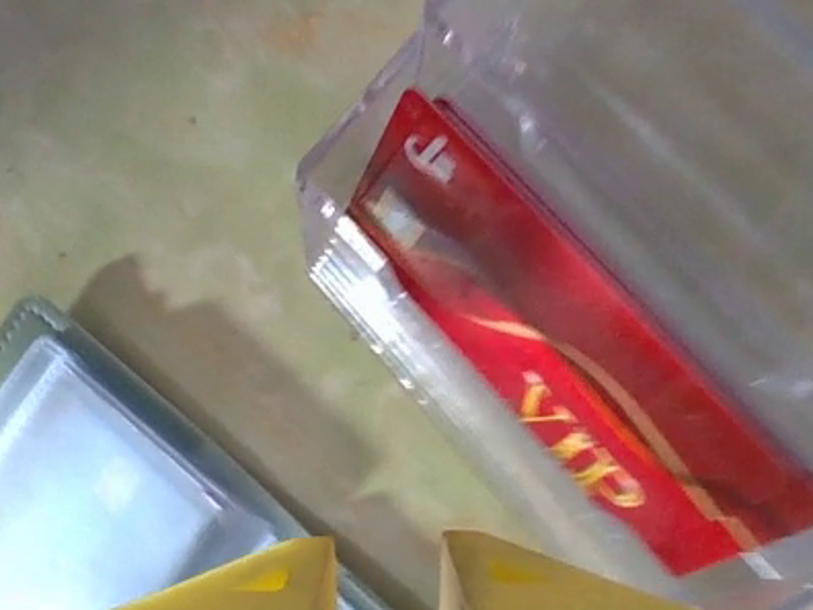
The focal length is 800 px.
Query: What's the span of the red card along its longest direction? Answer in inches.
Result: About 3.6 in
